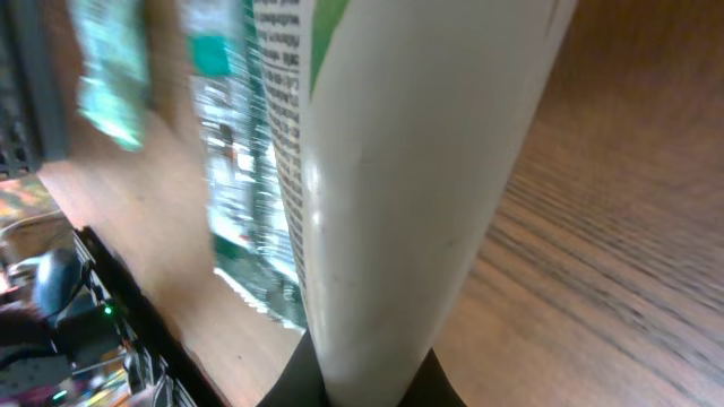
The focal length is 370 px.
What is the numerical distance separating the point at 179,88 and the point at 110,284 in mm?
362

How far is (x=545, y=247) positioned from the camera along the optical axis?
0.129m

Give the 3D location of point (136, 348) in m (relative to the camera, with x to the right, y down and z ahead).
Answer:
(-0.272, 0.179, 0.444)

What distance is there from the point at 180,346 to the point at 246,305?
19.9 centimetres

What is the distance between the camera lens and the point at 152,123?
0.326 metres

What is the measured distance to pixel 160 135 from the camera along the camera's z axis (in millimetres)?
321

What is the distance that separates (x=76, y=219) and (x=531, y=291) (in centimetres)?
75.1

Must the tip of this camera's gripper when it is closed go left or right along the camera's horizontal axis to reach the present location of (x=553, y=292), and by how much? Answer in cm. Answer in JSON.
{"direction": "right", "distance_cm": 7.0}

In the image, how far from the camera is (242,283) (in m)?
0.271

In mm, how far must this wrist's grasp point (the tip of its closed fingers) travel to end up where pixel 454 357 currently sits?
93

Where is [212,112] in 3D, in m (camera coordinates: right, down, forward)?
(-0.088, -0.054, 0.219)

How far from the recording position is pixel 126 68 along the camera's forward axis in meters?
0.280

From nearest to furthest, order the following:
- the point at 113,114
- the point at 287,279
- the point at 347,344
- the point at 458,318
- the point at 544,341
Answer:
the point at 347,344, the point at 544,341, the point at 458,318, the point at 287,279, the point at 113,114

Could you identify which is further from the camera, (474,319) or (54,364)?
(54,364)

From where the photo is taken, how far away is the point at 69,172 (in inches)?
22.94

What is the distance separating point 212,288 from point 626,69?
32.7cm

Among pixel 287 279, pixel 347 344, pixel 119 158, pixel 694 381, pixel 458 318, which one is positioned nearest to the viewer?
pixel 347 344

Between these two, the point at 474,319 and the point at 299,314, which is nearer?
the point at 474,319

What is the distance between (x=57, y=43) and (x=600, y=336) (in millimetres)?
616

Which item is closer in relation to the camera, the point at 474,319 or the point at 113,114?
the point at 474,319

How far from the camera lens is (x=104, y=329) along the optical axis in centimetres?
45.5

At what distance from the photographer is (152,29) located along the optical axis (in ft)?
0.929

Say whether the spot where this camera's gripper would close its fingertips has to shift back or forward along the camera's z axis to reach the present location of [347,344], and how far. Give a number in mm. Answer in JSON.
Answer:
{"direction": "back", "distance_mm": 30}

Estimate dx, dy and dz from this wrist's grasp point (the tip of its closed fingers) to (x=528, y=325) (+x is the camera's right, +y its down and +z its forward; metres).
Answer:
(0.066, 0.013, 0.046)

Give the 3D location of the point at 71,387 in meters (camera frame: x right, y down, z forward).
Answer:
(-0.345, 0.223, 0.438)

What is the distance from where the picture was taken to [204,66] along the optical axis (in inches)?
8.24
